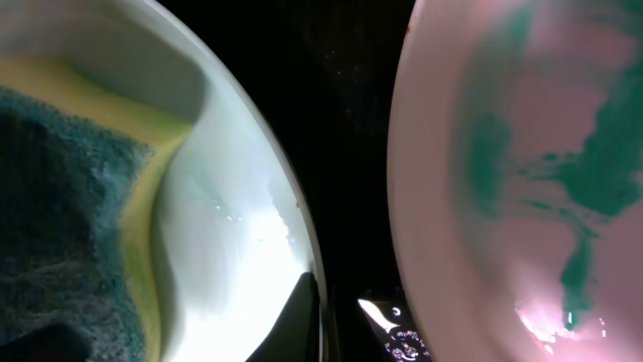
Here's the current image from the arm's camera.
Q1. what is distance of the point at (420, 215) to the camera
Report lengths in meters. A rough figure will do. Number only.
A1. 0.08

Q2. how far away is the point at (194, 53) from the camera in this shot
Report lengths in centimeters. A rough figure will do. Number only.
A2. 9

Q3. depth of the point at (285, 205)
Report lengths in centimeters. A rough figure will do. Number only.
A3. 10

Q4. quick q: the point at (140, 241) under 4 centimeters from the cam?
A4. no

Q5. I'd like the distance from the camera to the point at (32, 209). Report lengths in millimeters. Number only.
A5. 87

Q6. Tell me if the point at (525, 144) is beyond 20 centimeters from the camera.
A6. no

